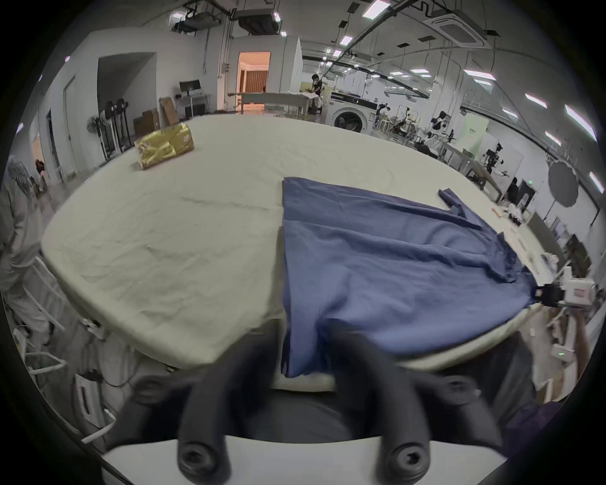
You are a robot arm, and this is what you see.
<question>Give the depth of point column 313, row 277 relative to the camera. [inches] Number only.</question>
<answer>7</answer>
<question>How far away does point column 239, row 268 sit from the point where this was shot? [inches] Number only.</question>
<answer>7</answer>
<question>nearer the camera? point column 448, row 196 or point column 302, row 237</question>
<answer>point column 302, row 237</answer>
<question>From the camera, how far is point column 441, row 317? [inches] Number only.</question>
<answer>7</answer>
